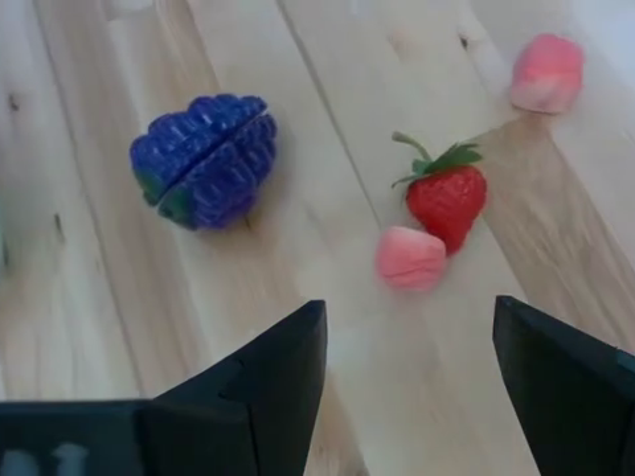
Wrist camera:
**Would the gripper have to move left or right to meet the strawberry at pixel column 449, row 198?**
Right.

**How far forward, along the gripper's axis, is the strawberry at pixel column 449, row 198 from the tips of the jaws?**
64 mm.

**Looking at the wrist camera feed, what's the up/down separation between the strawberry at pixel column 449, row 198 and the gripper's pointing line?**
15 mm up.

